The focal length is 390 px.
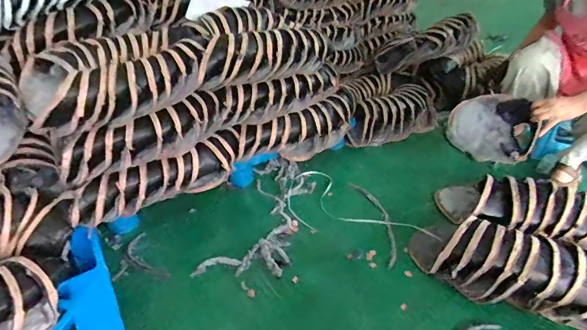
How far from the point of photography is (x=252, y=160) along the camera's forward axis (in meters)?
1.363

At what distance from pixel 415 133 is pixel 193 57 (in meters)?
1.020

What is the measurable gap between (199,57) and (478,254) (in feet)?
3.201

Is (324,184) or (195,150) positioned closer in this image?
(195,150)

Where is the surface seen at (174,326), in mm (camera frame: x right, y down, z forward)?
(-308, 420, 1036)

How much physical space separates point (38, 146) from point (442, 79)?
1692mm

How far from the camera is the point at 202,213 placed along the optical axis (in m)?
1.403

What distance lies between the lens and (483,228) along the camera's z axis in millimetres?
1054

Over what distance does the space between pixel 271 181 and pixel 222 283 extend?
1.492 feet

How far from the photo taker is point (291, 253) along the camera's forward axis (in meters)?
1.197

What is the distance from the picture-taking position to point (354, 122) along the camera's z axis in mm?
1559

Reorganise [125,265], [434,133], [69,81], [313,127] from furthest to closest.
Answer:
[434,133], [313,127], [125,265], [69,81]

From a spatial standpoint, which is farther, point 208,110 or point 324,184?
point 324,184

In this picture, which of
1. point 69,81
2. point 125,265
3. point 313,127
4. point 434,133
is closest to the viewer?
point 69,81

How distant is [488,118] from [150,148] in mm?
1001

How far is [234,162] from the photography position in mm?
1307

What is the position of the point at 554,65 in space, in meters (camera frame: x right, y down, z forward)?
(0.880, -0.335, 1.249)

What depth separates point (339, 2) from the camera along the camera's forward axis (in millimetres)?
1954

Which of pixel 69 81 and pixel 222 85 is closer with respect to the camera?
pixel 69 81

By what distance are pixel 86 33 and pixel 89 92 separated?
35.8 centimetres

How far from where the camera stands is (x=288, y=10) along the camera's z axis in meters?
1.858

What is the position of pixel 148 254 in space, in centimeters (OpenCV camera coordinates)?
(-46.6, 28.8, 128.5)

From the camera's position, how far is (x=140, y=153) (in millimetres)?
1149
